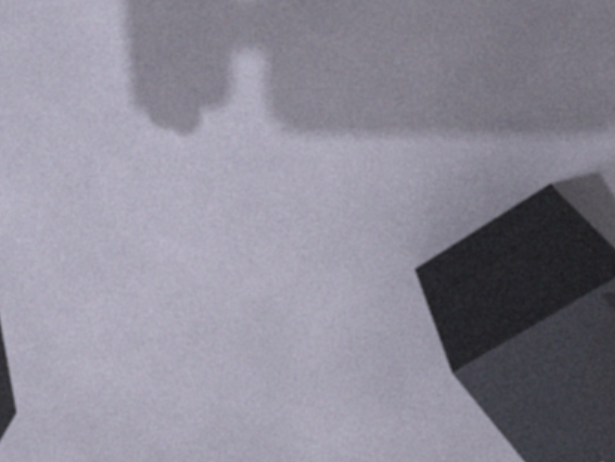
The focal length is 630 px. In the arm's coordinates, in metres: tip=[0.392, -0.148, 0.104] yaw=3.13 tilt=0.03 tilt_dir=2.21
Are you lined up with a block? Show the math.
Block: pixel (529, 324)
Spot straight below the gripper: (293, 131)
Gap right in the image ≈ 0.068 m
Gap up in the image ≈ -0.039 m
Image right, in the arm's axes = (cos(yaw), sin(yaw)) = (cos(3.13), sin(3.13)) = (-1.000, 0.012)
Image up, in the arm's axes = (-sin(yaw), cos(yaw)) = (-0.012, -1.000)
Move = gap right × image right + gap up × image up = 0.068 × (-1.000, 0.012) + (-0.039) × (-0.012, -1.000) = (-0.068, 0.040) m
New position = tip + move = (0.392, -0.148) + (-0.068, 0.040) = (0.324, -0.108) m
Length of the move = √((-0.068)² + 0.040²) = 0.079 m
Lined up (within 0.02 m)? 0.079 ≥ 0.02, so no
